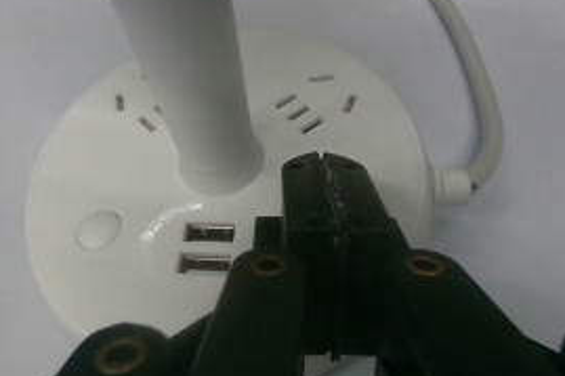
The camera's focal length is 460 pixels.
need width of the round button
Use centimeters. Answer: Maybe 1.2 cm.
